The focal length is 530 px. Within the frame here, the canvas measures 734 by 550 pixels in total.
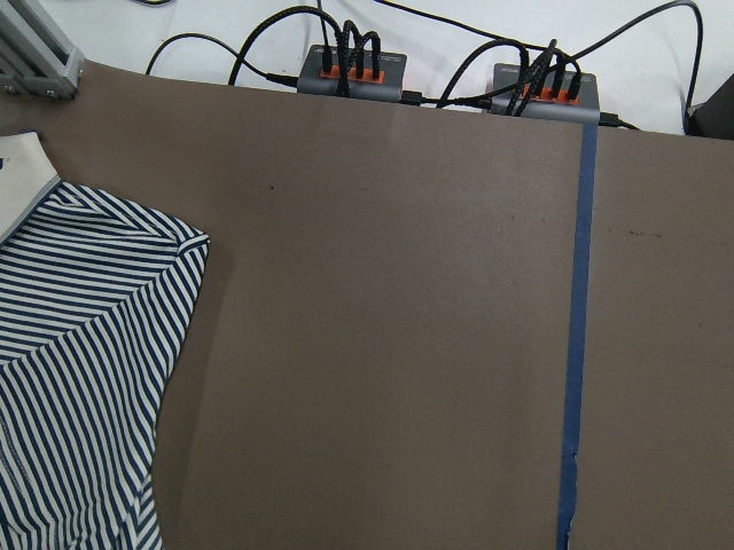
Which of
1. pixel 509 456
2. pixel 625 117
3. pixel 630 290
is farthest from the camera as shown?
pixel 625 117

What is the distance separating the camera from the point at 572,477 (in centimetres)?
31.5

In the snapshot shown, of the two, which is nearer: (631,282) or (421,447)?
(421,447)

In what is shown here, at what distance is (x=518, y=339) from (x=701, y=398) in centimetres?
11.5

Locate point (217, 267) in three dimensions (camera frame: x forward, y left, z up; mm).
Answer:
(358, 102, 4)

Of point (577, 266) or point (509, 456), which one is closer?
point (509, 456)

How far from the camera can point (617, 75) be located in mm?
507

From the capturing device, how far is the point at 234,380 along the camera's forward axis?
0.337 metres

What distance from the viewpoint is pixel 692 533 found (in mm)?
304

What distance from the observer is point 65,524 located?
0.314m

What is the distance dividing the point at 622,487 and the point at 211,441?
0.248 meters

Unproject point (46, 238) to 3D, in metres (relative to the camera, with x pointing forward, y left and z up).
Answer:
(0.364, 0.221, 0.024)

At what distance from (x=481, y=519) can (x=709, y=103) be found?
0.403 meters

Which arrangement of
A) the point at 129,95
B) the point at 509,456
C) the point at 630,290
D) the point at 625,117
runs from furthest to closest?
the point at 625,117 → the point at 129,95 → the point at 630,290 → the point at 509,456

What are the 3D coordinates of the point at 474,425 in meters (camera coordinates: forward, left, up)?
(0.325, -0.065, -0.093)

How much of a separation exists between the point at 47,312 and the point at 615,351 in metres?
0.369

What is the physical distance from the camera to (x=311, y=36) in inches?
20.96

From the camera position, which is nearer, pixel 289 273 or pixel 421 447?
pixel 421 447

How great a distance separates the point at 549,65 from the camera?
44.0 centimetres

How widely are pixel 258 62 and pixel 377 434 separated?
1.259ft

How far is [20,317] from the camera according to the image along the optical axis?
0.350 m

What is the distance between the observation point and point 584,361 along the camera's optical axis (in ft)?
1.095

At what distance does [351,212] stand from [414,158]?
0.197 ft
